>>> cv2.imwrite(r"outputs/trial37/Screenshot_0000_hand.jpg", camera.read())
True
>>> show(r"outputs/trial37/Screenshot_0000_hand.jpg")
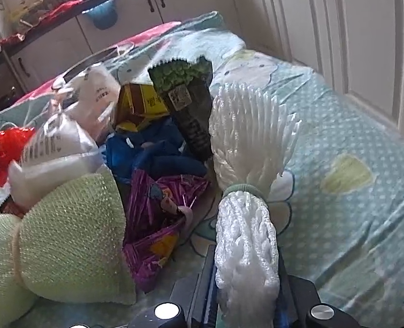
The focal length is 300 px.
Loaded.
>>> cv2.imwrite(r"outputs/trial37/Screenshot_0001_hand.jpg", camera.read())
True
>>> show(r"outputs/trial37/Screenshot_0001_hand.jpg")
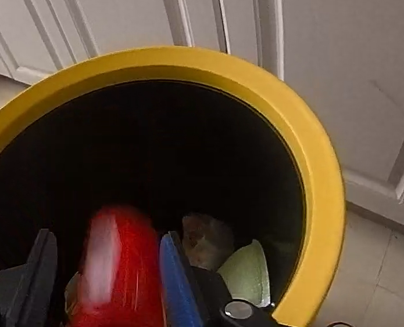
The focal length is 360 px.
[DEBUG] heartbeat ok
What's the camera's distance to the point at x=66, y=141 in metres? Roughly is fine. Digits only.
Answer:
0.30
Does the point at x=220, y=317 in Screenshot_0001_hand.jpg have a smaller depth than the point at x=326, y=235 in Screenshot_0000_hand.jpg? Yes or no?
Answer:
Yes
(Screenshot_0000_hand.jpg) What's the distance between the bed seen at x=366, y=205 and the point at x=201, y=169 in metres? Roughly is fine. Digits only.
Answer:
0.11
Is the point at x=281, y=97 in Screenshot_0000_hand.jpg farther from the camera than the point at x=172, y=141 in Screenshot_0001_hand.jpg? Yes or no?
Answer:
No
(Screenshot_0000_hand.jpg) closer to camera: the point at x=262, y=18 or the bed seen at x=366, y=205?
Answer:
bed seen at x=366, y=205
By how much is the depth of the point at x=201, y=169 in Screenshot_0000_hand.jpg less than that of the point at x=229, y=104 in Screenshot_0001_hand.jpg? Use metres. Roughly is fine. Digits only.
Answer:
0.07
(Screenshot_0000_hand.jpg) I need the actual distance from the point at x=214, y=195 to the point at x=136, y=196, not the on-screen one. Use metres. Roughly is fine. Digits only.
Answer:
0.06
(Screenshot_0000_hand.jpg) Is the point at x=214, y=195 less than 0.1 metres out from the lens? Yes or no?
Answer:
No
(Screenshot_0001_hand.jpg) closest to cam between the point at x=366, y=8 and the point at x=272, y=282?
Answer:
point at x=272, y=282
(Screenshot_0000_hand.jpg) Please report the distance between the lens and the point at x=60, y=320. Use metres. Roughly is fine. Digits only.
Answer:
0.15
